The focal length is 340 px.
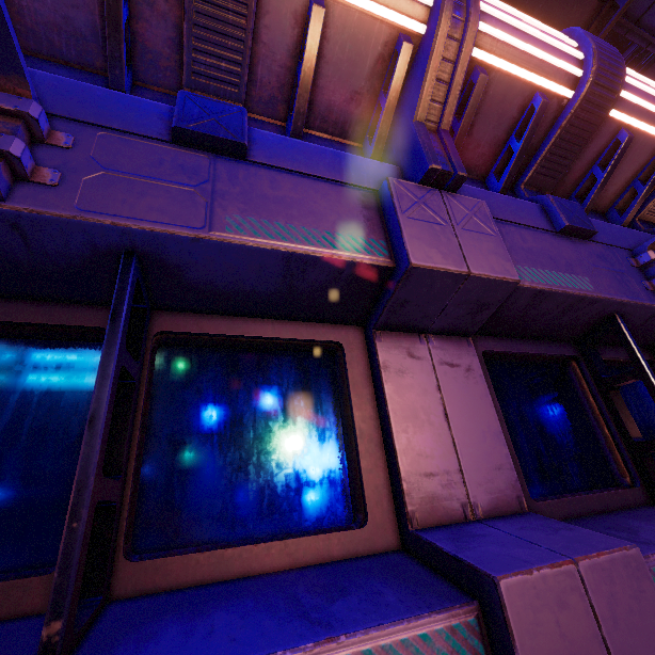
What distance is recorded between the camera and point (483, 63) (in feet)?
8.87

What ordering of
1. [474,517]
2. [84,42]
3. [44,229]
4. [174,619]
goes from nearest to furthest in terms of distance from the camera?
[174,619]
[44,229]
[474,517]
[84,42]

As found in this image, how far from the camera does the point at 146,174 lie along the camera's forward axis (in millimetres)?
1802

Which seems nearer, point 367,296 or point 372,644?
point 372,644

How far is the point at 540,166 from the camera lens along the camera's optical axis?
3.34m

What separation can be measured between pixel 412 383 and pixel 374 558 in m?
1.02

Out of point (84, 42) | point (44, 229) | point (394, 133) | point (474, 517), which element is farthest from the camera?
point (394, 133)

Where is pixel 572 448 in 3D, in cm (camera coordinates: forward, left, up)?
(291, -207, -102)

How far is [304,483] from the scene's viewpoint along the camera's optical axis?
203 centimetres

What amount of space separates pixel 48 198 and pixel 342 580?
7.19 feet

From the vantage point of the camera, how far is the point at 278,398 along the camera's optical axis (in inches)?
87.5

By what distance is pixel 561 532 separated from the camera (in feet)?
5.81

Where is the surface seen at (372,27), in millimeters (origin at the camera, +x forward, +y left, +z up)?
(2400, -317, 2107)

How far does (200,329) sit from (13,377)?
3.14ft

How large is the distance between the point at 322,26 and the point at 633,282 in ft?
11.1

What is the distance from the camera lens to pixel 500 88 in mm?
2855

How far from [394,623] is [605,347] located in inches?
137

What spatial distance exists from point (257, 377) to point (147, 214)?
44.4 inches

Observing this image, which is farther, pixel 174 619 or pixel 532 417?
pixel 532 417

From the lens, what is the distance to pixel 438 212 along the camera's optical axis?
2342mm

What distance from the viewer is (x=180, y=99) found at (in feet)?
6.59

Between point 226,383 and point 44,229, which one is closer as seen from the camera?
point 44,229

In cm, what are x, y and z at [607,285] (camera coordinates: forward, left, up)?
(296, -241, 36)
